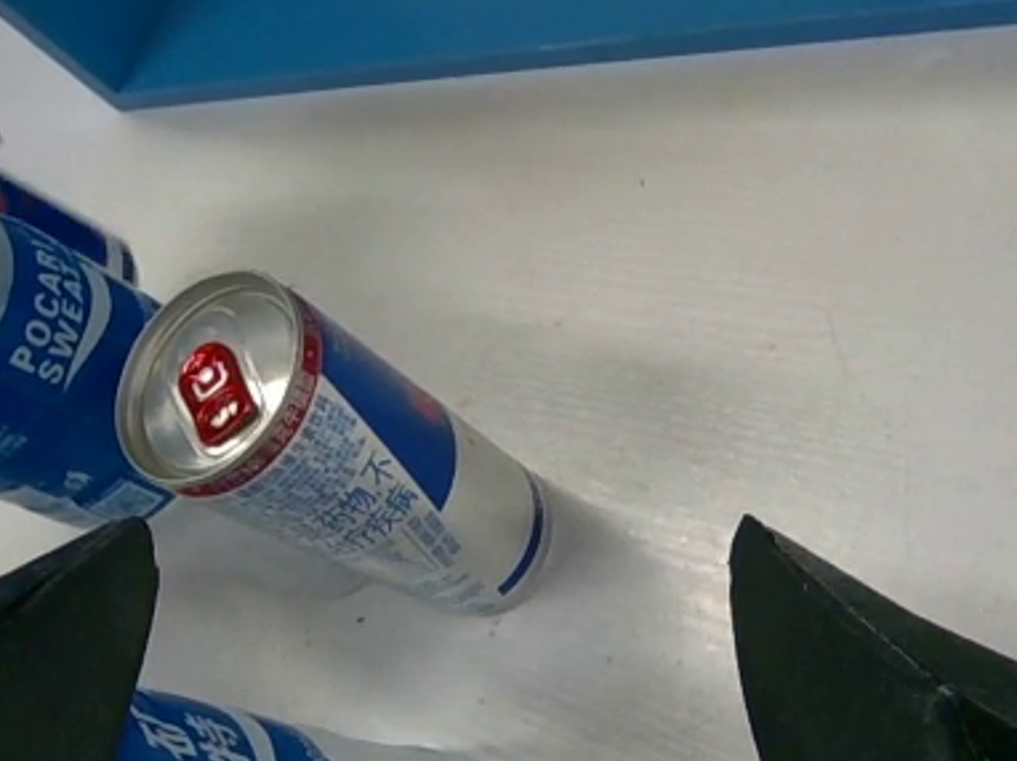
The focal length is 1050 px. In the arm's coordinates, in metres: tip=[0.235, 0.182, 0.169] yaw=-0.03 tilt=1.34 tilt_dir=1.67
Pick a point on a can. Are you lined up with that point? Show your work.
Can: at (254, 405)
Going straight down, the gripper lands at: (761, 714)
Gap right in the picture: about -0.064 m
Gap up in the picture: about 0.049 m
Picture right, in the arm's axes = (cos(yaw), sin(yaw)) = (cos(-0.03), sin(-0.03)) = (1.000, -0.030)
Picture up, in the arm's axes = (-sin(yaw), cos(yaw)) = (0.030, 1.000)
Move = gap right * picture right + gap up * picture up = -0.064 * (1.000, -0.030) + 0.049 * (0.030, 1.000) = (-0.063, 0.051) m
Goal = tip + move = (0.235, 0.182) + (-0.063, 0.051) = (0.172, 0.233) m
Length of the move = sqrt((-0.063)^2 + 0.051^2) = 0.081 m
Lined up (within 0.02 m)? 0.081 >= 0.02, so no
